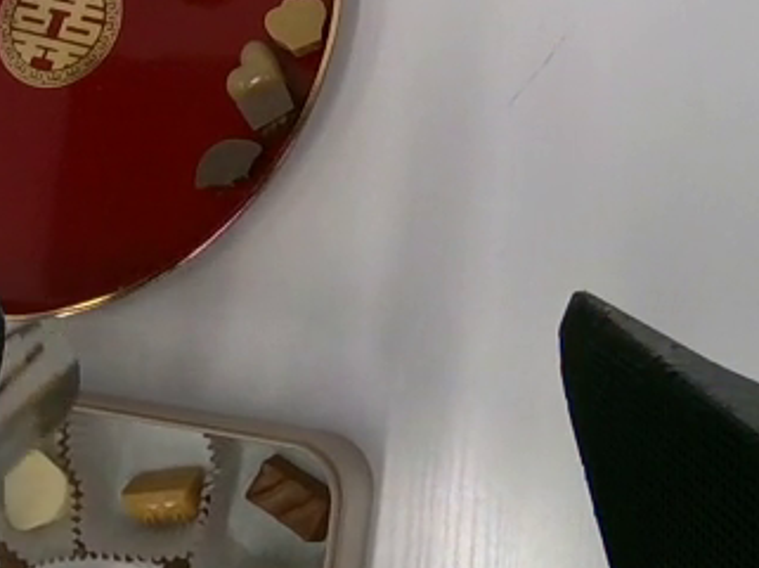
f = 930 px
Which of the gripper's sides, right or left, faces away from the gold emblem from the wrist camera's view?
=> right
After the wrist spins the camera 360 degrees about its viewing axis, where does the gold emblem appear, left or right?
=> left
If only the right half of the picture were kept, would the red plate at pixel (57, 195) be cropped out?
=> yes
